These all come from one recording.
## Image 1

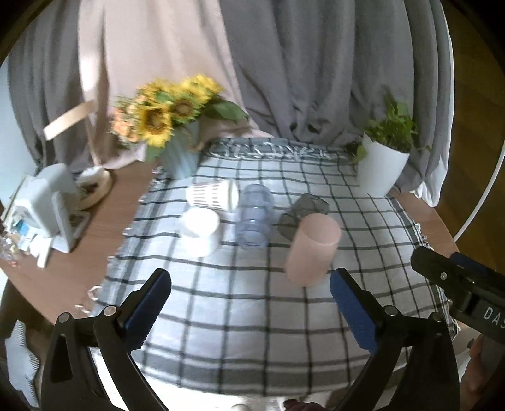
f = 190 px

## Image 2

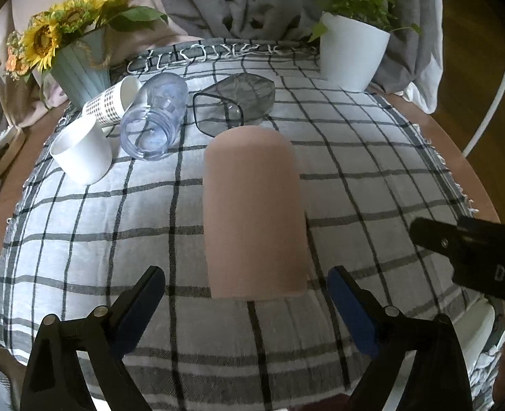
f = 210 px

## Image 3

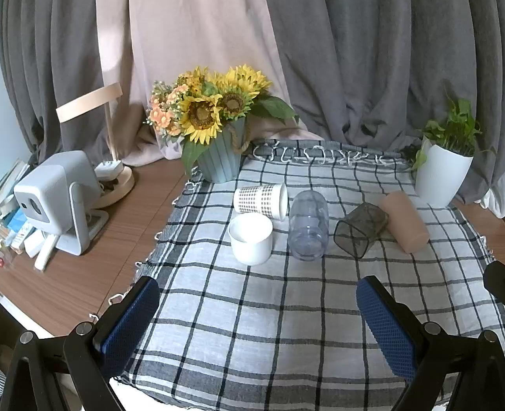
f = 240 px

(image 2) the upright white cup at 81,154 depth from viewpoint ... 0.156 m
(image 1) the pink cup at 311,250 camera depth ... 0.235 m
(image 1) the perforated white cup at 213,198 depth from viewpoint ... 0.372 m
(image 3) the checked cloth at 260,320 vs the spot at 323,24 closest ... The checked cloth at 260,320
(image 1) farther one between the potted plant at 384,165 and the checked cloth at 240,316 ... The potted plant
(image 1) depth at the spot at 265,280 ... 0.299 m
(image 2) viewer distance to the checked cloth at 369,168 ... 0.219 m
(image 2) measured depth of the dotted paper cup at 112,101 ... 0.210 m
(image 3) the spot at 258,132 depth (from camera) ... 0.640 m
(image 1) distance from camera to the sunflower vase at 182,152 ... 0.438 m
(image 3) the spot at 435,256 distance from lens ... 0.349 m
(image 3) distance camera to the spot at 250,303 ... 0.324 m
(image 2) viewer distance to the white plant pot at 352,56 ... 0.282 m
